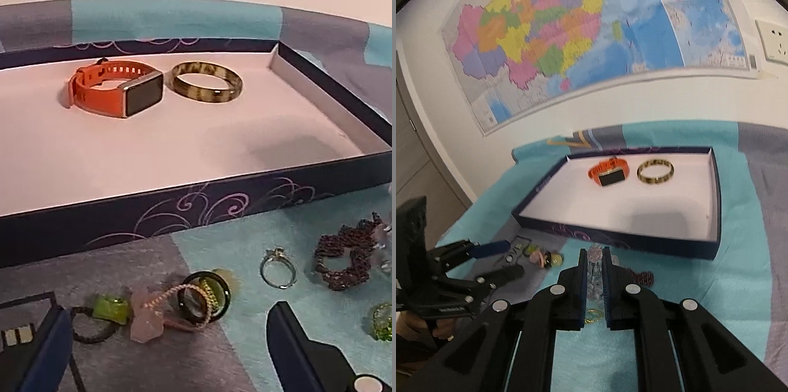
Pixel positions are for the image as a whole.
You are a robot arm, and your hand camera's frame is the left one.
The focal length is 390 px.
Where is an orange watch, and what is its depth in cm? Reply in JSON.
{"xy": [115, 93], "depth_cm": 25.0}
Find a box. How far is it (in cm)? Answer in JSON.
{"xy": [165, 208], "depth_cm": 17.8}
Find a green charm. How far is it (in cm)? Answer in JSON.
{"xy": [113, 309], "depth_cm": 15.1}
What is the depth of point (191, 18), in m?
0.388
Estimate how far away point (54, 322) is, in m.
0.103
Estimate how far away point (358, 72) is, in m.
0.398
